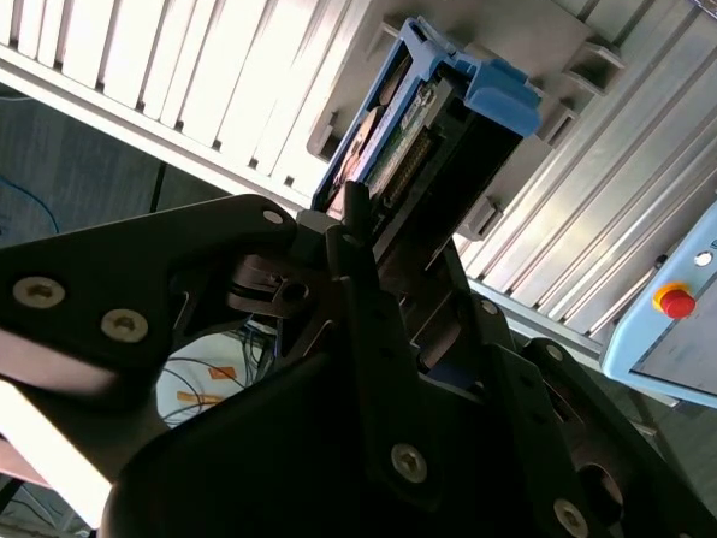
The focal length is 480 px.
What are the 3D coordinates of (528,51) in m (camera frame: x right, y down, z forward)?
(0.147, -0.188, 0.408)

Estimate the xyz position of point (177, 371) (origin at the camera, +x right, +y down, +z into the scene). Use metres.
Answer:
(-0.617, 0.348, 1.617)

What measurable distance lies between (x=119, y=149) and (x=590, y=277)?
129.5cm

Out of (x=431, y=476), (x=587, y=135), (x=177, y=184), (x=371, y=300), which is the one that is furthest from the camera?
(x=177, y=184)

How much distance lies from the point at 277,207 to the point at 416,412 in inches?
2.42

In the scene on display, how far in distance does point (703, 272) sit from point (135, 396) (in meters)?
0.560

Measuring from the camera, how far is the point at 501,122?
120mm

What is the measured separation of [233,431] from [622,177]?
504mm

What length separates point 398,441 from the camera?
0.229 ft

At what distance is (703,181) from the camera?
1.532 ft

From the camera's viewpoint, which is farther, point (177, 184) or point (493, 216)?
point (177, 184)

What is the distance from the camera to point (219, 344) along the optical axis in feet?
5.067

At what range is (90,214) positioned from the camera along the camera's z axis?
1.470 metres

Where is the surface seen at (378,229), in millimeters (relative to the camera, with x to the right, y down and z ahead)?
(6, -12, 144)

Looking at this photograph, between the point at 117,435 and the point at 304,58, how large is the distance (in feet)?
1.378

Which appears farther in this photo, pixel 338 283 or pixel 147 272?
pixel 338 283

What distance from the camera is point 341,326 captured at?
9.2 cm

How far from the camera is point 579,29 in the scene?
397 millimetres

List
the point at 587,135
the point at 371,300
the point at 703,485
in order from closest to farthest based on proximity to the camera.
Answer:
the point at 371,300 → the point at 587,135 → the point at 703,485

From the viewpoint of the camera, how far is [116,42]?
1.409ft

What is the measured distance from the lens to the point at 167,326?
7.3 cm

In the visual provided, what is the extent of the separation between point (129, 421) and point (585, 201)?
1.647 ft
